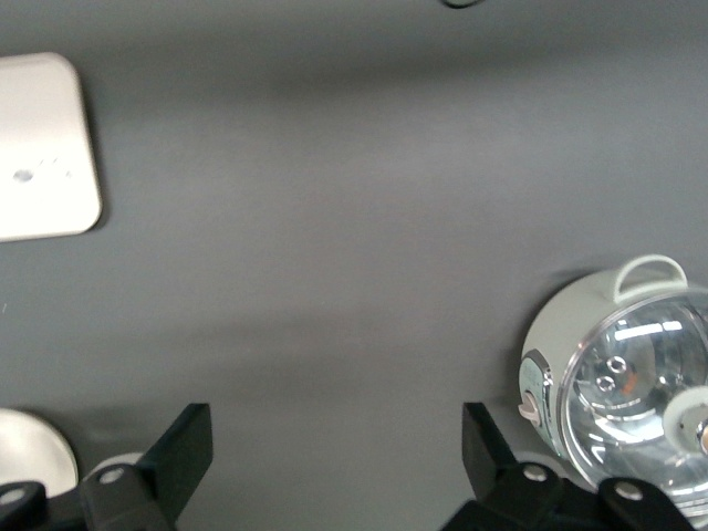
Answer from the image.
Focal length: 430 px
Operator: Along the viewing direction, how far away is the spot at (270, 379)?
Robot: 23.5 inches.
Operator: what depth is the spot at (500, 22) at
Robot: 19.8 inches.
Operator: What is the depth value of the spot at (276, 313)?
Robot: 22.8 inches.
Operator: Compared with the spot at (626, 422), is the spot at (293, 488) closer to the camera? (Y/N)
Robot: N.
Operator: For this image, determine the depth of the spot at (677, 43).
Robot: 19.6 inches.
